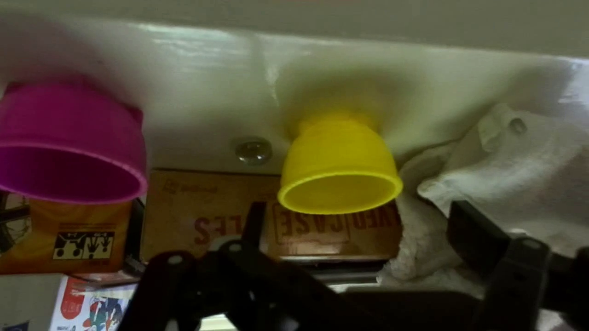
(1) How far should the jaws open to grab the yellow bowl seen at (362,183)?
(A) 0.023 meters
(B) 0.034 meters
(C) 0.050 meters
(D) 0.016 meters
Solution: (C)
